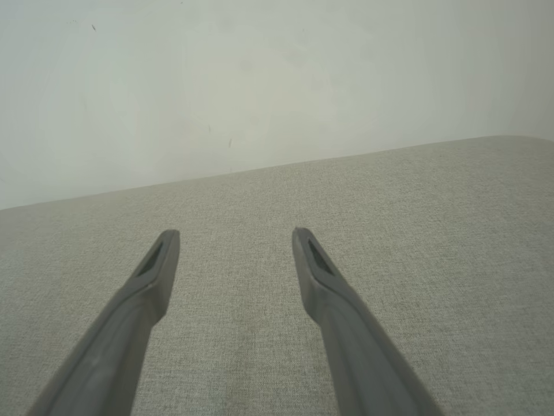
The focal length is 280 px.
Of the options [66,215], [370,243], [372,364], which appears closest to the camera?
[372,364]

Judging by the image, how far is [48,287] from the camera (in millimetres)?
245

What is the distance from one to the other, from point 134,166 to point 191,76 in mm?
227

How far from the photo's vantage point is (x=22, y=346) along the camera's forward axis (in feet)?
0.637

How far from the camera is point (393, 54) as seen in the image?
48.8 cm

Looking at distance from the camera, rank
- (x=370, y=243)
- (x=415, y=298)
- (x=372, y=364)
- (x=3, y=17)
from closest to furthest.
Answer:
(x=372, y=364) → (x=415, y=298) → (x=370, y=243) → (x=3, y=17)

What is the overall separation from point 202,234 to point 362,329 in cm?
23.6

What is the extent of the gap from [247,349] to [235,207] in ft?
0.571

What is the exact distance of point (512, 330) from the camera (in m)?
0.171

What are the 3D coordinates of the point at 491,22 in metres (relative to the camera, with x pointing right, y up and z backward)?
(0.323, 0.279, -0.464)

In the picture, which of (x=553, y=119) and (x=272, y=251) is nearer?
(x=272, y=251)

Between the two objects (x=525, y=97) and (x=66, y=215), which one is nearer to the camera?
(x=66, y=215)

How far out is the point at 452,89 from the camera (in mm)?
512

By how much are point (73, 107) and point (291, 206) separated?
514mm

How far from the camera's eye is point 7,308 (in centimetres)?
22.9

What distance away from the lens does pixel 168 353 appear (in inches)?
7.09

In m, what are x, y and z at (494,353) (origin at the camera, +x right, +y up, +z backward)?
(0.122, -0.082, -0.162)

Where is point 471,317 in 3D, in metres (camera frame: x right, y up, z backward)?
(0.121, -0.068, -0.180)

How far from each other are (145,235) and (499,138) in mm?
483

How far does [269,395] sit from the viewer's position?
0.508ft

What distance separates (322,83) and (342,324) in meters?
0.505

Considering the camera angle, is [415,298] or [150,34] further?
[150,34]

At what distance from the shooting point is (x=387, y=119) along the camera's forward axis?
539 mm
